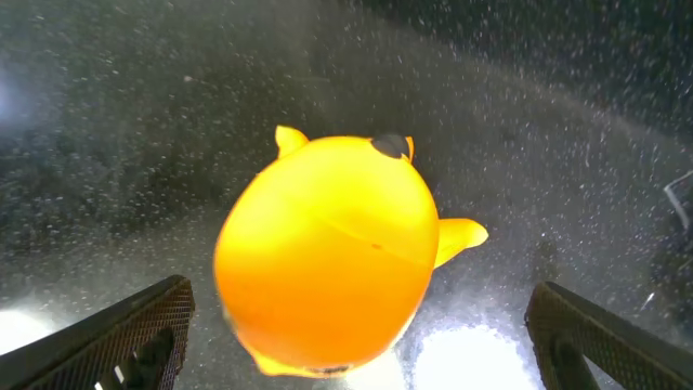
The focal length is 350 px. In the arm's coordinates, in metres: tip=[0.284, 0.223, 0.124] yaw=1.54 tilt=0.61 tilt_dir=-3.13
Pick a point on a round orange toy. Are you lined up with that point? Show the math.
Round orange toy: pixel (326, 260)
Where the gripper would land if it went straight down: (339, 325)
Offset right in the picture ≈ -0.002 m
Offset up in the picture ≈ 0.019 m
Picture right, in the arm's axes = (cos(yaw), sin(yaw)) = (cos(1.54), sin(1.54)) = (0.031, 1.000)
Picture up, in the arm's axes = (-sin(yaw), cos(yaw)) = (-1.000, 0.031)
Move = offset right × picture right + offset up × picture up = -0.002 × (0.031, 1.000) + 0.019 × (-1.000, 0.031) = (-0.019, -0.001) m
Target = tip + move = (0.284, 0.223) + (-0.019, -0.001) = (0.265, 0.222) m
Distance to move = √((-0.019)² + (-0.001)²) = 0.019 m
Lined up (within 0.02 m)? 0.019 < 0.02, so yes
